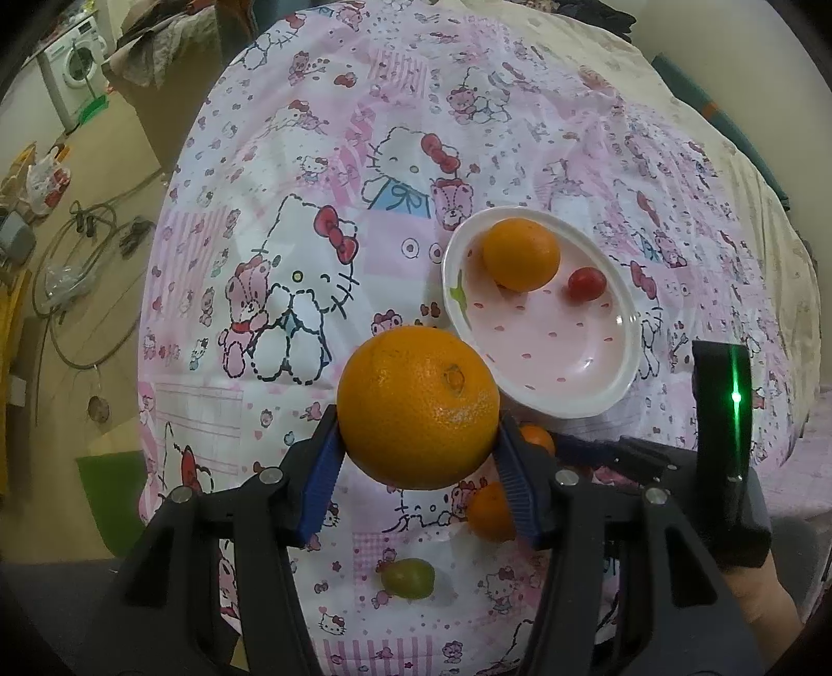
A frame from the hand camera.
### Rotate this picture by 180°. Which side is the small red tomato seen at (587, 282) on relative to the big orange seen at (417, 402), left or right?
left

### If each object's y is its pixel distance from the top edge of the image, which is nearer zero, the big orange seen at (417, 402) or the small red tomato seen at (587, 282)?
the small red tomato

### Once the image is turned upside down by a half-turn rotation, is the small red tomato seen at (587, 282) on the left or right of the big orange seen at (417, 402)?
left

